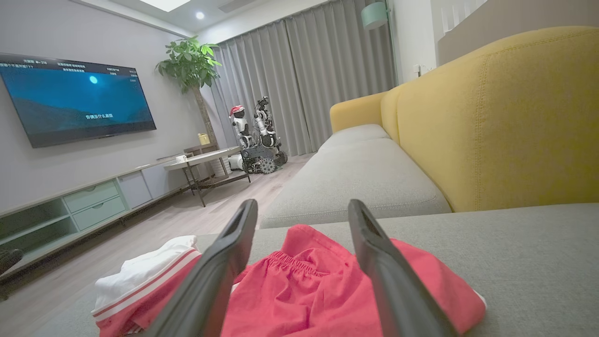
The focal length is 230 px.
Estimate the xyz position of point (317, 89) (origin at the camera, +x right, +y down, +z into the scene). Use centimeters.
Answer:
(26.3, -152.2, 356.5)

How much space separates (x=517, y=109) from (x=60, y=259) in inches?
108.67

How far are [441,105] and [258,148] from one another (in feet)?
9.113

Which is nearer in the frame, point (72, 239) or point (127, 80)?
point (72, 239)

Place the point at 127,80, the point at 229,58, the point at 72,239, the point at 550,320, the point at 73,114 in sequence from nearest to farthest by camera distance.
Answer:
1. the point at 550,320
2. the point at 72,239
3. the point at 73,114
4. the point at 127,80
5. the point at 229,58

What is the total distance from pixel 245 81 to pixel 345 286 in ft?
13.598

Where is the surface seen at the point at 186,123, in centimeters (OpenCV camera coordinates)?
(-164.4, -92.9, 331.8)

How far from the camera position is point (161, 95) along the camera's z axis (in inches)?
116.88

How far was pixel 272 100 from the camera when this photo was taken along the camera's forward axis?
379.3 cm

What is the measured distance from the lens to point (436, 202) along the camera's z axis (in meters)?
0.615

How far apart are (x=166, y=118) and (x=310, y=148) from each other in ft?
7.013

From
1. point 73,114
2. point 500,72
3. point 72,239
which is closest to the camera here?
point 500,72

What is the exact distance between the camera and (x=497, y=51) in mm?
452

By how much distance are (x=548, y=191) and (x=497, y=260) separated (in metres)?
0.331

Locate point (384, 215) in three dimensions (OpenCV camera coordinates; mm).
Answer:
(229, 75, 625)

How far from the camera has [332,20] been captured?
10.641ft

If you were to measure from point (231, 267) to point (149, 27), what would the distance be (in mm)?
4030

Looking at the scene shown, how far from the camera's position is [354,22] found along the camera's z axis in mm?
3178

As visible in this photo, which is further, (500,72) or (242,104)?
(242,104)

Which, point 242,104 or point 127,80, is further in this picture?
point 242,104

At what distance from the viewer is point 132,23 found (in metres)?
2.684

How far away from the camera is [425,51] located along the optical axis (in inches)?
68.12

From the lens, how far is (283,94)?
3719 millimetres
